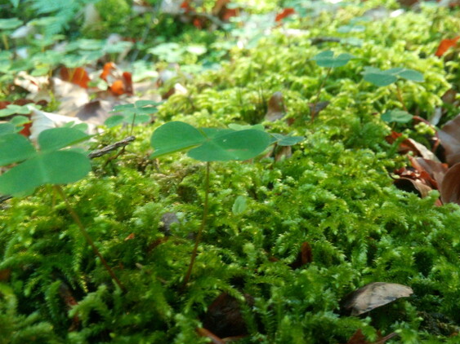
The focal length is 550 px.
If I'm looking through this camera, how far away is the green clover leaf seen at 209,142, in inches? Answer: 6.3 in
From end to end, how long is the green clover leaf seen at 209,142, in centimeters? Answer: 3.5 cm
